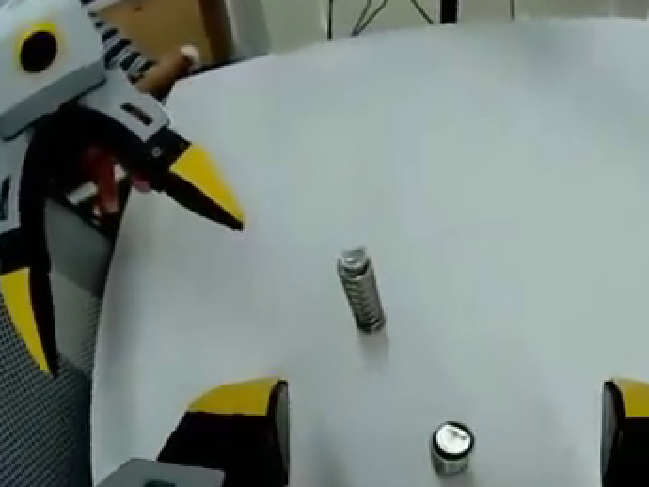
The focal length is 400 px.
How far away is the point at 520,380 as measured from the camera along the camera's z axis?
0.565 feet

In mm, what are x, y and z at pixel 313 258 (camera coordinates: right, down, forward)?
(-7, 9, 252)

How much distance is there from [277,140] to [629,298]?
29.9 centimetres

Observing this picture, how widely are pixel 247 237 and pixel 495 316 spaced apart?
17.0 cm

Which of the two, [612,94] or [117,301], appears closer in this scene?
[117,301]

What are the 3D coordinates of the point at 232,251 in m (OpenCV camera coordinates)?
(-0.064, 0.006, 0.270)

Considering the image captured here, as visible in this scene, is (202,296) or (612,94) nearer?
(202,296)

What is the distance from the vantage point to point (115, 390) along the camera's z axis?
0.714 ft

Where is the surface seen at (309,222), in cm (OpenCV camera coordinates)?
(-1.0, -1.4, 27.3)

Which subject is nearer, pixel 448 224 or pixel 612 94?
pixel 448 224

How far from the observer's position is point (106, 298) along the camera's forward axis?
0.268 m

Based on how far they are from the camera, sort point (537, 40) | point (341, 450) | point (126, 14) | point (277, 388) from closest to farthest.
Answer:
point (277, 388) < point (341, 450) < point (537, 40) < point (126, 14)

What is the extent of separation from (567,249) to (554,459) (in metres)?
0.131

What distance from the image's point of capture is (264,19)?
234.5 cm

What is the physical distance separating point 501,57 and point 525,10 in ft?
8.646

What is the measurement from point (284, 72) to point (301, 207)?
234mm

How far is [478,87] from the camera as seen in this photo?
0.346 m

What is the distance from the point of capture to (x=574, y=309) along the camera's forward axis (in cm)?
18.7

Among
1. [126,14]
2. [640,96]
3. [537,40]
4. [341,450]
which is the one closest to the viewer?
[341,450]

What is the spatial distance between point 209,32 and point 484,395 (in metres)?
2.199

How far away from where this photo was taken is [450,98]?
34.1 cm

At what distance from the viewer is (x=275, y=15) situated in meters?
2.767

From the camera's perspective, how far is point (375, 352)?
20.2cm
